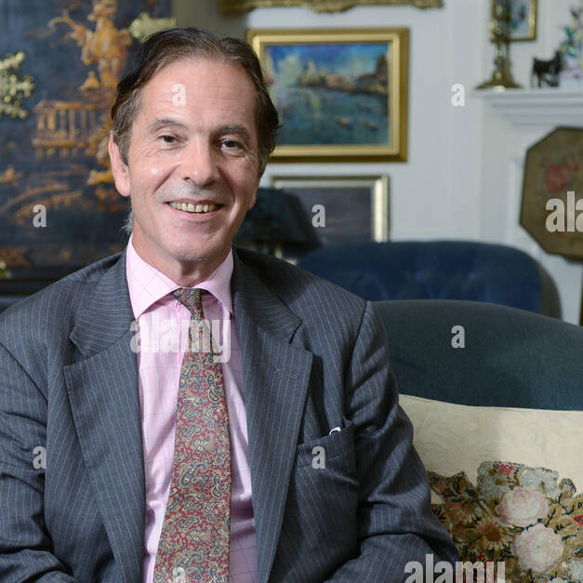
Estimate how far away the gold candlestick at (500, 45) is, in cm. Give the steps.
Opposite edges: (503, 0), (512, 90)
Actual size: about 32.9 cm
Size in the image = sqrt((512 - 503)^2 + (90 - 0)^2) = 90 px
Focal length: about 1340 px
Distance from the camera = focal length * actual size / size in the image = 1340 * 32.9 / 90 = 489.8 cm
